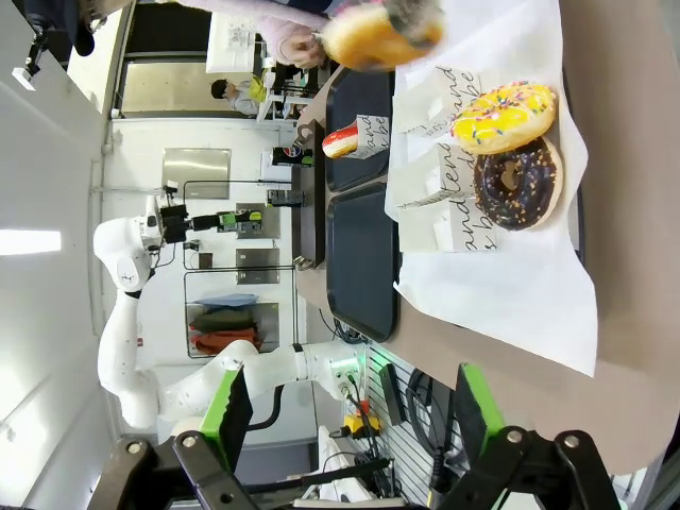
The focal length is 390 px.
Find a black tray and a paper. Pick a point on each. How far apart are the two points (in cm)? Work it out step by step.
Black tray: at (362, 252), depth ≈ 69.1 cm
Paper: at (525, 292), depth ≈ 31.1 cm
Gap across the image ≈ 13.3 cm
Depth gap = 69.1 - 31.1 = 38.0 cm
Total distance = √(gap across the image² + depth gap²) = √(13.3² + 38.0²) = 40.3 cm
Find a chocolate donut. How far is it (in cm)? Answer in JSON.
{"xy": [517, 199], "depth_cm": 28.3}
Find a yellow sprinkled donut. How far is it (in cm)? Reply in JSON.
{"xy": [513, 114], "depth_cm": 24.2}
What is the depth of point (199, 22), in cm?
334.2
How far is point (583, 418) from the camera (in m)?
0.255
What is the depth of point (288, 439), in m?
3.921
